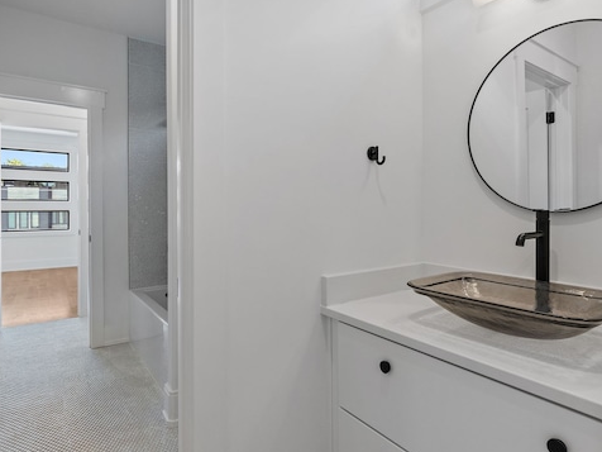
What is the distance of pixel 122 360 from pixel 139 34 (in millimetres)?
2693

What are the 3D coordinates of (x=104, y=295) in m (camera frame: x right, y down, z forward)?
(-1.66, 0.59, 3.25)

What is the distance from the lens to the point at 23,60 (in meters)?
2.89

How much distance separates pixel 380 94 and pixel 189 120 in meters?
0.82

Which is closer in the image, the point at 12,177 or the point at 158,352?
the point at 158,352

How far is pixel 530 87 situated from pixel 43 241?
8.26 metres

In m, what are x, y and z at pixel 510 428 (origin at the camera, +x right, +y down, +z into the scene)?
(0.50, 0.48, 0.86)

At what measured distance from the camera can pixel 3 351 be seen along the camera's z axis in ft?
10.2

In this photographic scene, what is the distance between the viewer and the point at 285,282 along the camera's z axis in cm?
131

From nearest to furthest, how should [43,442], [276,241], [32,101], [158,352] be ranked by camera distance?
[276,241]
[43,442]
[158,352]
[32,101]

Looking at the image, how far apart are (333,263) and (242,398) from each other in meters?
0.56

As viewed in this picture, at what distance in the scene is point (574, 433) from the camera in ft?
2.47

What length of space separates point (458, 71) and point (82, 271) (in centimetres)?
411

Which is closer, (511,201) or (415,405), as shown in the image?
(415,405)

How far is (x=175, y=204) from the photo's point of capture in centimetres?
159

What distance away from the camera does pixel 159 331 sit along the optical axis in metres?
2.42

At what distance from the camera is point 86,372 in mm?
2745

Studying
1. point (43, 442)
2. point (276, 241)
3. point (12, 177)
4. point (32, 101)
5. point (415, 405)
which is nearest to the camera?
point (415, 405)

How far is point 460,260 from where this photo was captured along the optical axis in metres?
1.59

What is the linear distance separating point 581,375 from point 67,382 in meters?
2.92

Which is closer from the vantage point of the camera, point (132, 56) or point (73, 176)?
point (132, 56)

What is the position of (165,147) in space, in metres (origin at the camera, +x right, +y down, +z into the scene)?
(-1.24, -0.72, 3.48)

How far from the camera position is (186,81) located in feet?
3.75
